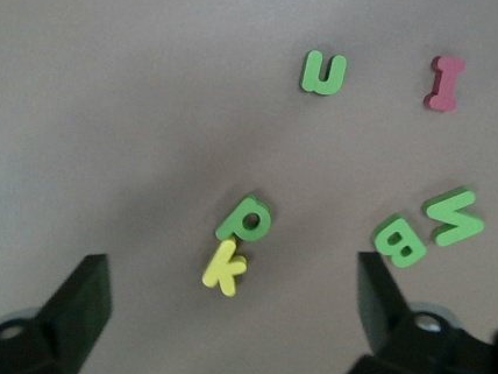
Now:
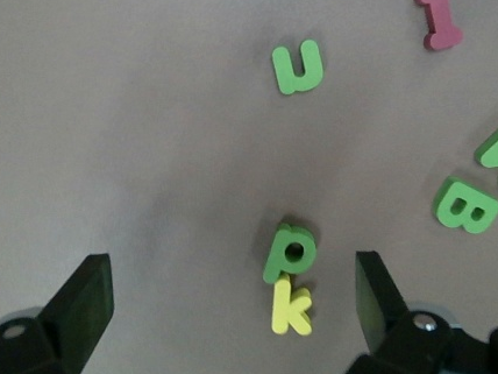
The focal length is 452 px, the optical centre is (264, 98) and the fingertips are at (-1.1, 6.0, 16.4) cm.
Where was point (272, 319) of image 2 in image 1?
[206, 272]
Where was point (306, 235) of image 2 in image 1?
[267, 212]
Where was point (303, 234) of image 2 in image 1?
[264, 209]
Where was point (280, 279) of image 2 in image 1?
[229, 239]
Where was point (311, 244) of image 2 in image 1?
[268, 220]
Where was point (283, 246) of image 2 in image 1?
[244, 212]
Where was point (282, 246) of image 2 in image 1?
[243, 212]
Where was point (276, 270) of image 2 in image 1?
[229, 231]
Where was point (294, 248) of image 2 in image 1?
[251, 219]
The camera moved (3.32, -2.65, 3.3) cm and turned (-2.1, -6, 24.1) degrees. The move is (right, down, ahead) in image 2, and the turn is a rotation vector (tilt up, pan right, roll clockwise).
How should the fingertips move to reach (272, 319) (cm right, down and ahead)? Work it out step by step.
In image 1: (206, 272)
Lens distortion: small
Corrected for the turn = (206, 272) rotated by (2.1, 6, -24.1) degrees = (324, 252)
Shift in y = 252 − 319 = -67 px
Pixels from centre = 252 − 98 = 154 px
Depth = (focal length × move down − pixels from centre × move ahead) / shift = (452 × (-2.65) − 154 × 3.3) / (-67) = (-1197.8 − 508.2) / (-67) = -1706 / (-67) = 25.5 cm
Right of the camera = (x − centre x) × depth / focal length = (272 − 264) × 25.5 / 452 = 0.5 cm
Down from the camera = (y − centre y) × depth / focal length = (319 − 98) × 25.5 / 452 = 12.5 cm
Offset = (right, down, depth) − fingertips = (0.5, 12.5, 25.5) − (-1.1, 6.0, 16.4) = (1.6, 6.5, 9.1) cm
Between the fingers? no
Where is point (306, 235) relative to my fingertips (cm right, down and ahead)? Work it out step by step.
In image 1: (267, 212)
Lens distortion: small
Corrected for the turn = (267, 212) rotated by (2.1, 6, -24.1) degrees = (356, 175)
Shift in y = 175 − 235 = -60 px
Pixels from centre = 175 − 98 = 77 px
Depth = (focal length × move down − pixels from centre × move ahead) / shift = (452 × (-2.65) − 77 × 3.3) / (-60) = (-1197.8 − 254.1) / (-60) = -1451.9 / (-60) = 24.2 cm
Right of the camera = (x − centre x) × depth / focal length = (306 − 264) × 24.2 / 452 = 2.2 cm
Down from the camera = (y − centre y) × depth / focal length = (235 − 98) × 24.2 / 452 = 7.3 cm
Offset = (right, down, depth) − fingertips = (2.2, 7.3, 24.2) − (-1.1, 6.0, 16.4) = (3.3, 1.3, 7.8) cm
Between the fingers? no
